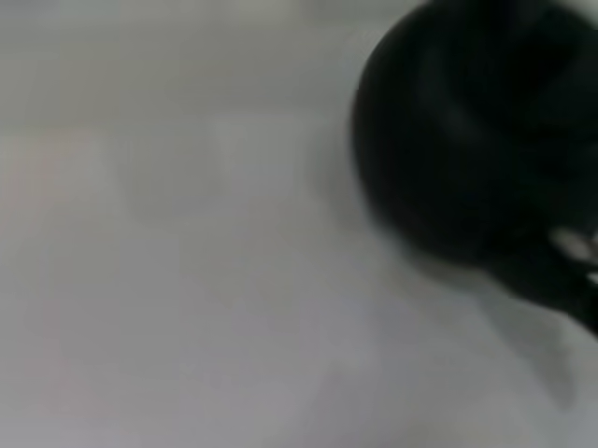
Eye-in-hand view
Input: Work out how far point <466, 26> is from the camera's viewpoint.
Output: 0.219 m
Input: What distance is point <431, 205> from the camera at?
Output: 0.224 m
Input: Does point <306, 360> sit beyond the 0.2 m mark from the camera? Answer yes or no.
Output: yes
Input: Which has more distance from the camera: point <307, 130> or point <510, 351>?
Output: point <307, 130>
